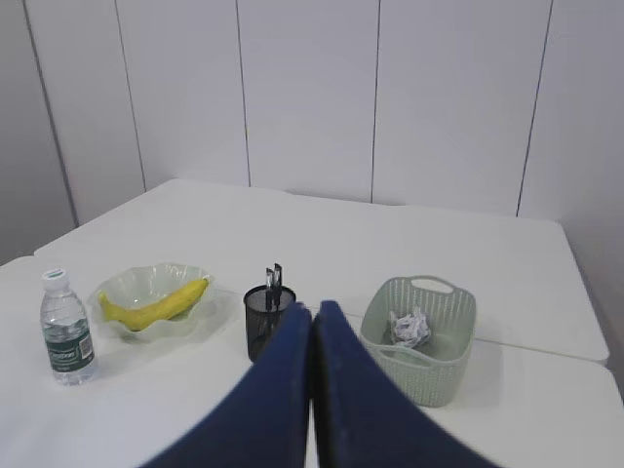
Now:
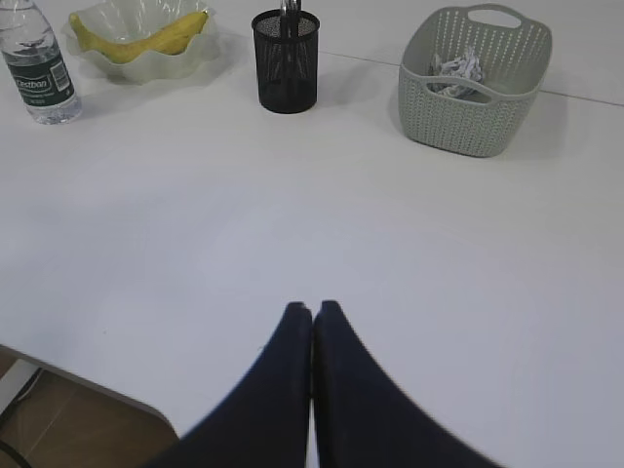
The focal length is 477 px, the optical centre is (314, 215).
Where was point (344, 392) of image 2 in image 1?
on the gripper
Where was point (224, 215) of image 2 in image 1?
out of view
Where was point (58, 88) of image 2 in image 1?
[83, 356]
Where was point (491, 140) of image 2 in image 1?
[439, 394]
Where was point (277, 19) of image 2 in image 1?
[264, 292]
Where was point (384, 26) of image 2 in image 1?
[350, 280]
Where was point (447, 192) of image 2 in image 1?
hidden
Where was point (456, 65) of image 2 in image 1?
[407, 323]
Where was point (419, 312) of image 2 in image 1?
out of view
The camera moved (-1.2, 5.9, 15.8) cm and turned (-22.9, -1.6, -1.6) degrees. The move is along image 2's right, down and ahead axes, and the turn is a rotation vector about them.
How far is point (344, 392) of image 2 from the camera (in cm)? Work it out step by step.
In image 1: it moves with the camera, so can't triangulate
Depth ~ 7.8 cm
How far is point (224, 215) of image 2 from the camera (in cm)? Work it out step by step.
In image 1: out of view, so can't triangulate
Depth ~ 48.8 cm
